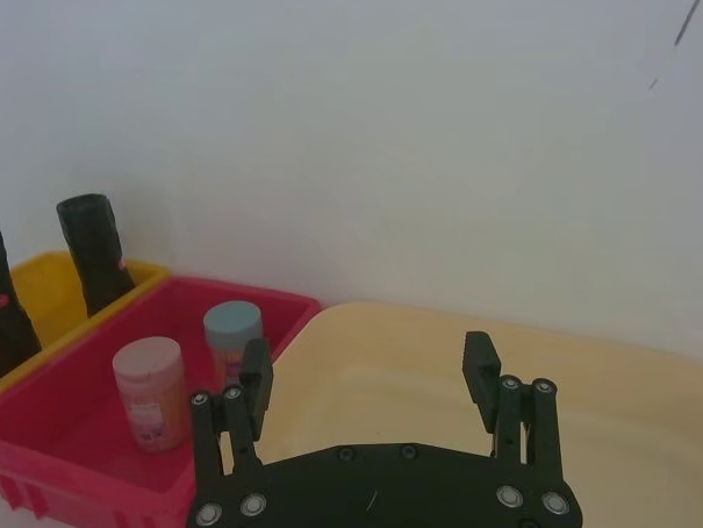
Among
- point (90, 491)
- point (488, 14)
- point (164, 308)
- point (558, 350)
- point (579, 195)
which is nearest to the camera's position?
point (90, 491)

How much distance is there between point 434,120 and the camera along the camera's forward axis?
35.0 centimetres

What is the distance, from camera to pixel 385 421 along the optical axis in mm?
395

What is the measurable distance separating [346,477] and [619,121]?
0.986 feet

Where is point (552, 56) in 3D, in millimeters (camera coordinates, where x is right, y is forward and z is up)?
(133, 300, 138)

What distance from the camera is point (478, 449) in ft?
1.184

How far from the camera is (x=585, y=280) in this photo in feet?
1.170

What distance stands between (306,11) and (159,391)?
31.1 centimetres

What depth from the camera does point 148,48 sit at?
418 mm

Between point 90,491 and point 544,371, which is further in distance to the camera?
point 544,371

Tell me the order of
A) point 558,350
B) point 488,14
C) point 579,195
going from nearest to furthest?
point 488,14
point 579,195
point 558,350

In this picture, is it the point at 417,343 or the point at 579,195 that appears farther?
the point at 417,343

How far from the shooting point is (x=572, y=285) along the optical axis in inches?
14.28

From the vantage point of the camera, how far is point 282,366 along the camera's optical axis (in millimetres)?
361

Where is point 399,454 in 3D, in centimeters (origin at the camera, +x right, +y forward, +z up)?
(1.2, 11.4, -4.8)

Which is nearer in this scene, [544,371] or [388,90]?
[388,90]

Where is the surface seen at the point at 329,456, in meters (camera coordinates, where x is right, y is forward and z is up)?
(-0.006, 0.114, -0.048)

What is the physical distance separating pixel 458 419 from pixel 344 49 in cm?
31.8

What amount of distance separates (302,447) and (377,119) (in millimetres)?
272

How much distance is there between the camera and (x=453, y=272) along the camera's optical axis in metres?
0.399

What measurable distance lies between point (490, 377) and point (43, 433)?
0.364m

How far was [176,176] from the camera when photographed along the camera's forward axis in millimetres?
467

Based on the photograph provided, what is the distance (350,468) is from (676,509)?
1.049 ft
